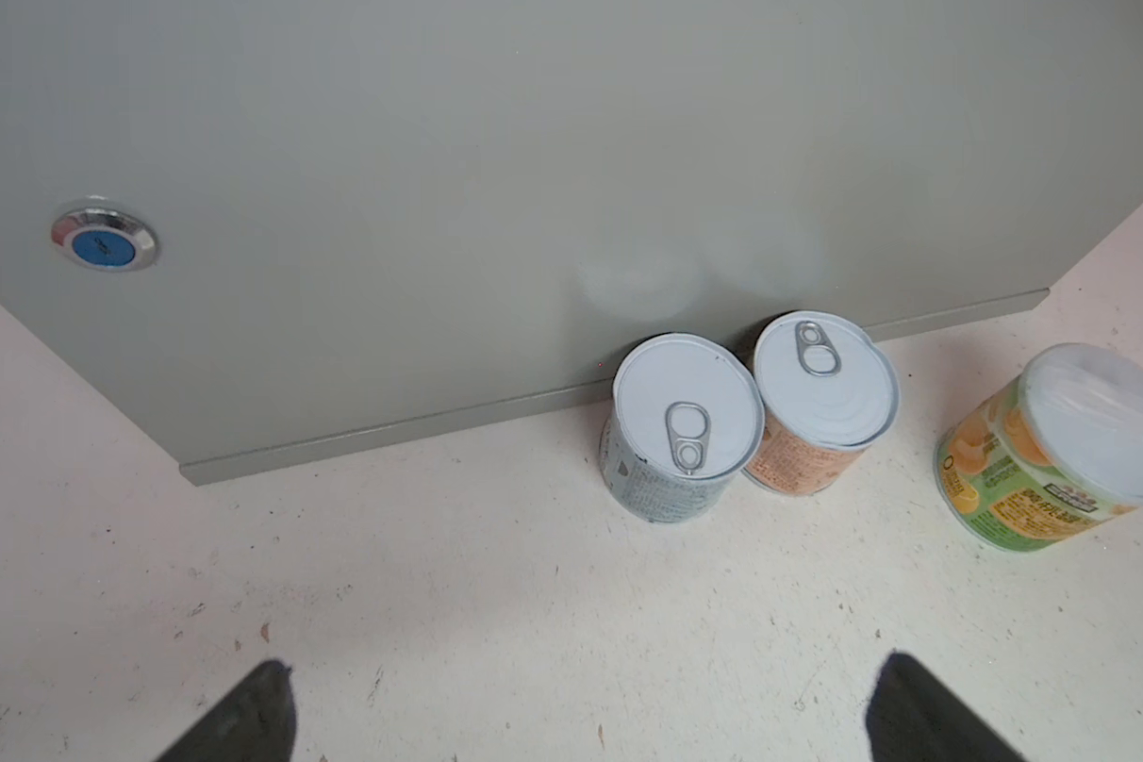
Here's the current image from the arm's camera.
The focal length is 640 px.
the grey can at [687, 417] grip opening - 68 millimetres
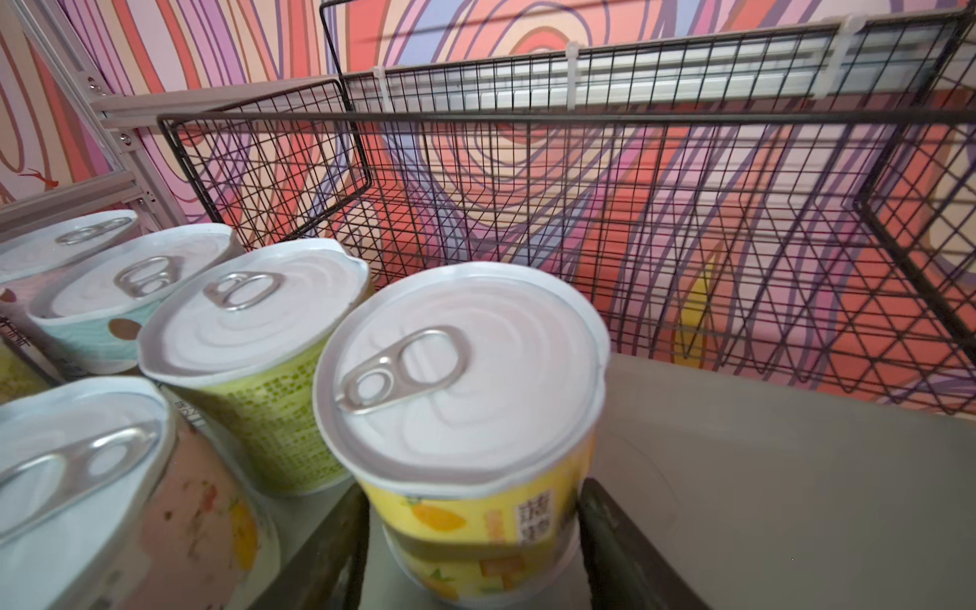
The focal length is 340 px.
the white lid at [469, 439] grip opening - 70 millimetres
